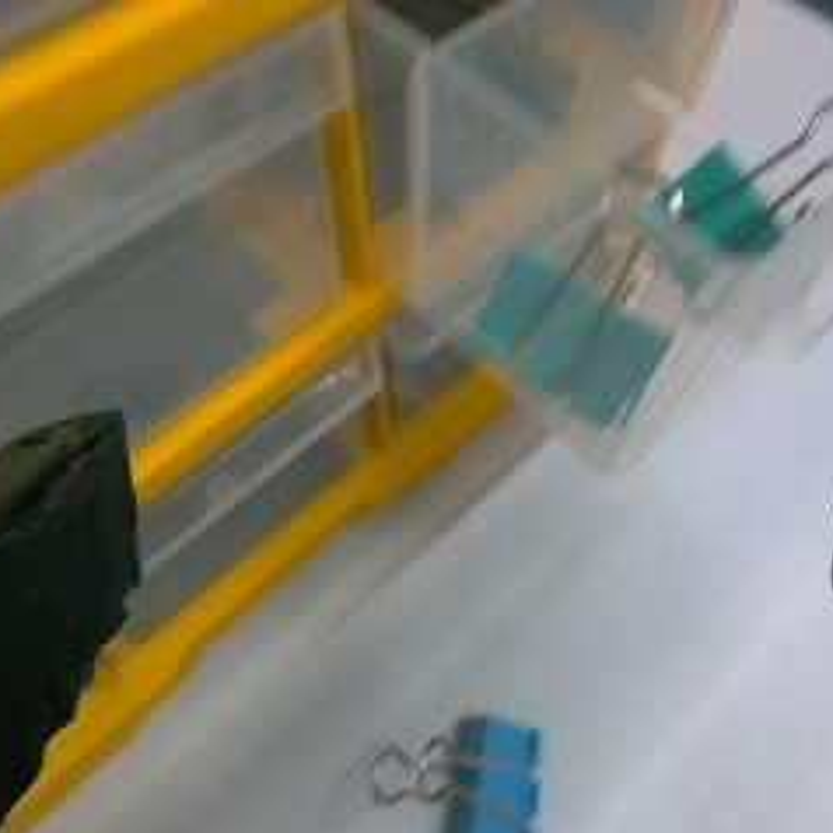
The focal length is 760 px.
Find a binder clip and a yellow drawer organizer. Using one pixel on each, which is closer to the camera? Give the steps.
Binder clip: at (470, 775), depth ≈ 24.3 cm
Yellow drawer organizer: at (141, 148), depth ≈ 11.9 cm
Comparison: 11.9 < 24.3
Closer to the camera: yellow drawer organizer
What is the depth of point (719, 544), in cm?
29.3
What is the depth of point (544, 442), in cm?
31.4
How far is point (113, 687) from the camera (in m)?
0.24
